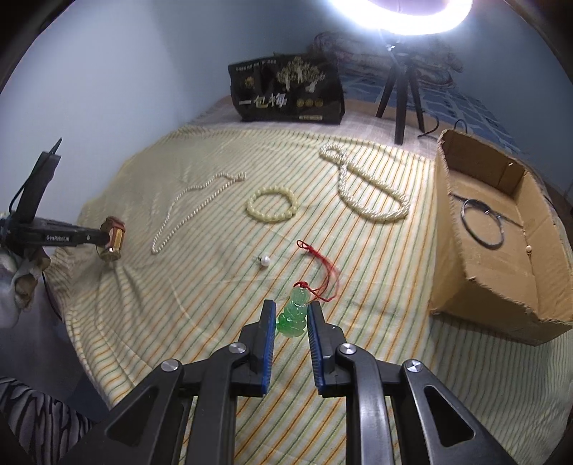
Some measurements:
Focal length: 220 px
nearest pick (the surface at [319, 342], the surface at [244, 257]): surface at [319, 342]
greater camera distance (the surface at [175, 216], the surface at [427, 351]): surface at [175, 216]
the surface at [244, 70] camera distance (inches): 13.6
more remote of the surface at [128, 217] and the surface at [168, 157]: surface at [168, 157]
measured distance the surface at [244, 257] to the surface at [244, 70] (inches): 16.2
